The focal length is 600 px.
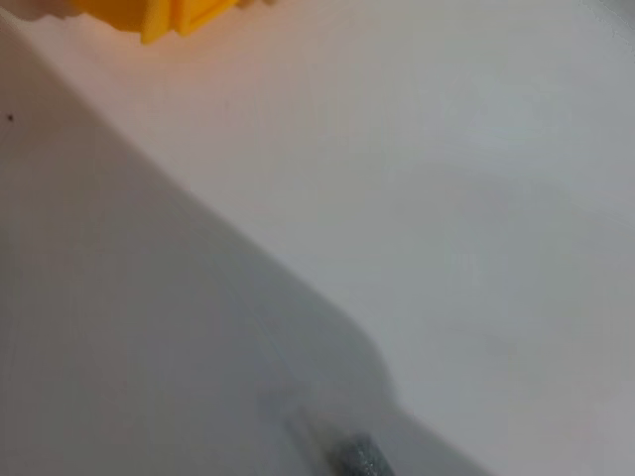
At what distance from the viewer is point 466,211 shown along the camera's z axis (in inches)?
10.36

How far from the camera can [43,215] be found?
20.1 cm

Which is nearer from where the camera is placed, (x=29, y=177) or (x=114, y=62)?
(x=29, y=177)

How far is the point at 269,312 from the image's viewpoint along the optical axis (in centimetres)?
21.3

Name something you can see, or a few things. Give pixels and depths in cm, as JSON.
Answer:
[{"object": "yellow trash can", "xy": [160, 15], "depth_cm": 19.7}]

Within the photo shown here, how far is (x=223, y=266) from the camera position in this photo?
0.214 m

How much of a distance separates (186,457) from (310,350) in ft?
0.177

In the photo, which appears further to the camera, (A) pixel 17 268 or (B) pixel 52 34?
(B) pixel 52 34

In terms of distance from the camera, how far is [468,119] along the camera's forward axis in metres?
0.287

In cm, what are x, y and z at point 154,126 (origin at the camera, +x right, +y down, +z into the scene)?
(-5.9, -4.3, 22.8)

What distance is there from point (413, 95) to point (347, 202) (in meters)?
0.072

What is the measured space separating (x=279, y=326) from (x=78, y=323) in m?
0.065

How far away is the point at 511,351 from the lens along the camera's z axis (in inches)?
9.48

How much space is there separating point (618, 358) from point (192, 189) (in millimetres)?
190

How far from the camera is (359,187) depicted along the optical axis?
0.249 m

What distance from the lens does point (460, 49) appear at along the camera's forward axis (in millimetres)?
306

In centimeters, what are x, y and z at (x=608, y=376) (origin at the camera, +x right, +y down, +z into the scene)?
(12.3, 5.6, 25.2)

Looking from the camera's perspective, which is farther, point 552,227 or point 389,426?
point 552,227
